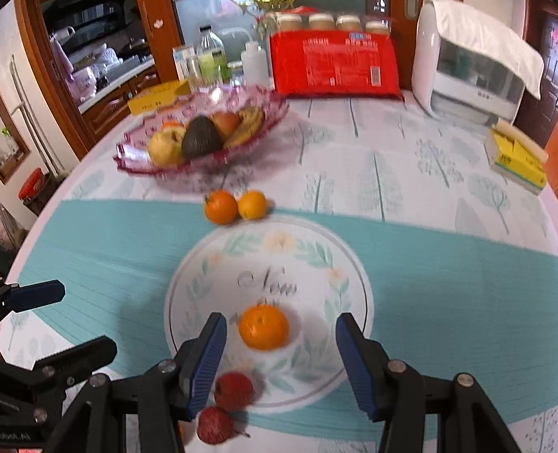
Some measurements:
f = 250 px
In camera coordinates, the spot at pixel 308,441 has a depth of 0.14 m.
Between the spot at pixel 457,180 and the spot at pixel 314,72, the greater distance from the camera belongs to the spot at pixel 314,72.
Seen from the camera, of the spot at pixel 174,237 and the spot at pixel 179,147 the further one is the spot at pixel 179,147.
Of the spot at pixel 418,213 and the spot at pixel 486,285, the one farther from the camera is the spot at pixel 418,213.
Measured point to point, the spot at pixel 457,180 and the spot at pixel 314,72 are 0.35 m apart.
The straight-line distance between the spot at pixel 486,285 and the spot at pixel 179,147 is 0.43 m.
